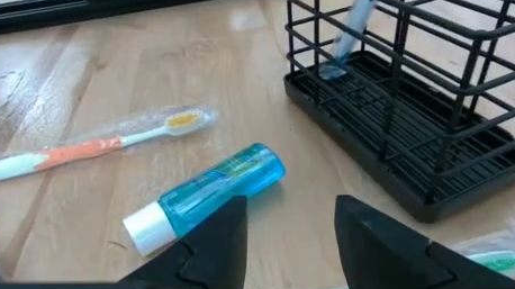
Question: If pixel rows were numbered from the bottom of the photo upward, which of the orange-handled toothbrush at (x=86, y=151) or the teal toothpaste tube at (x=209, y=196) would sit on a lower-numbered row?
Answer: The teal toothpaste tube.

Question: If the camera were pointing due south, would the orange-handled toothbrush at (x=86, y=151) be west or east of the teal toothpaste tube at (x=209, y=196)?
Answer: East.

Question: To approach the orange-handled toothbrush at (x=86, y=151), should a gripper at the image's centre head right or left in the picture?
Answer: Left.

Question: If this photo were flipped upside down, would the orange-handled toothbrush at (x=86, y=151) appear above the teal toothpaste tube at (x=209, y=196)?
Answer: No.

